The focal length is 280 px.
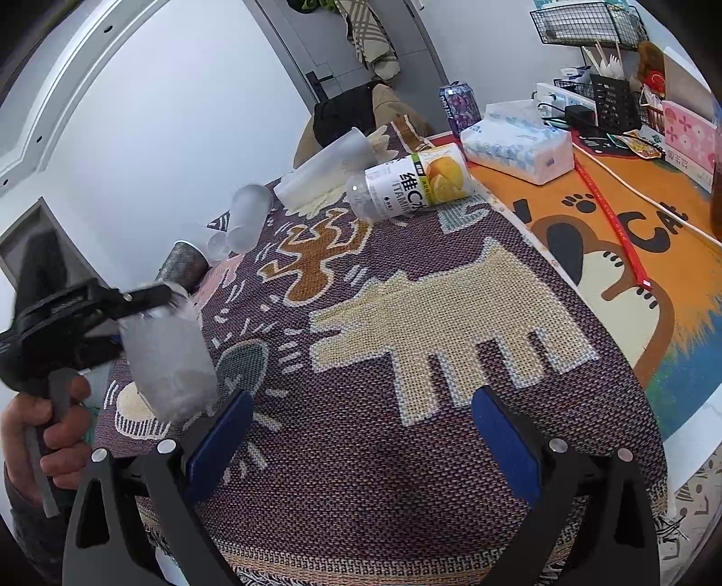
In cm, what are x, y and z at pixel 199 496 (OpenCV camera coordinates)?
(-4.9, 5.7, 5.9)

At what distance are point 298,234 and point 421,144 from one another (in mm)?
304

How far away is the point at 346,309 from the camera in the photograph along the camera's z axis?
23.3cm

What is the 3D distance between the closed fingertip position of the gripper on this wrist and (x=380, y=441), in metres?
0.045

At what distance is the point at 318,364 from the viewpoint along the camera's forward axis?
0.207 meters

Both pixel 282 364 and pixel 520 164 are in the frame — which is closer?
pixel 282 364

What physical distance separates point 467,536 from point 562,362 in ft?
0.349

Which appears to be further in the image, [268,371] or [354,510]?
[268,371]

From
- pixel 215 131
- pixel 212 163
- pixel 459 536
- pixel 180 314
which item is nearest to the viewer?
pixel 459 536

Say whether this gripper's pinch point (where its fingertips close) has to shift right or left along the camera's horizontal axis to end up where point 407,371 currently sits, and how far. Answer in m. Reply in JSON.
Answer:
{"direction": "right", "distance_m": 0.028}

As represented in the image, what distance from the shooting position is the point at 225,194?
171.2 cm

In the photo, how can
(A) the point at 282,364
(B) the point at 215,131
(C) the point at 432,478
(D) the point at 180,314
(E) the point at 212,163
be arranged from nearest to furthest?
(C) the point at 432,478 → (D) the point at 180,314 → (A) the point at 282,364 → (B) the point at 215,131 → (E) the point at 212,163

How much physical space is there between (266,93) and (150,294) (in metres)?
1.782

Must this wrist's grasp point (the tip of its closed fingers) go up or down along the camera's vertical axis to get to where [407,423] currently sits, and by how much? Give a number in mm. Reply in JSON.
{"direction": "down", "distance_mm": 30}

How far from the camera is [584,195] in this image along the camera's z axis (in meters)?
0.212

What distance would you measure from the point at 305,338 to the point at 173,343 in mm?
111

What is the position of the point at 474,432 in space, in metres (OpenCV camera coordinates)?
(0.061, 0.066, 0.128)

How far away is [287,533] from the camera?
12.4 cm

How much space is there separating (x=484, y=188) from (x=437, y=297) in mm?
177

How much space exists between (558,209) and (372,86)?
0.884 m

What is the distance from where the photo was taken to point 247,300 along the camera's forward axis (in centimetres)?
31.9

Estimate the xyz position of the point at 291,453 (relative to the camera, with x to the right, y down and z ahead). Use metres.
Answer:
(-0.046, 0.097, 0.163)

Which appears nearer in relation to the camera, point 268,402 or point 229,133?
point 268,402

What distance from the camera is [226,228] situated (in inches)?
23.02

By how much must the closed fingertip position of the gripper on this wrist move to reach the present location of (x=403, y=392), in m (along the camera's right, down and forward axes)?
(0.025, 0.015, 0.033)

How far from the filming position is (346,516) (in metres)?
0.122

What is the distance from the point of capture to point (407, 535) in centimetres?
10.3
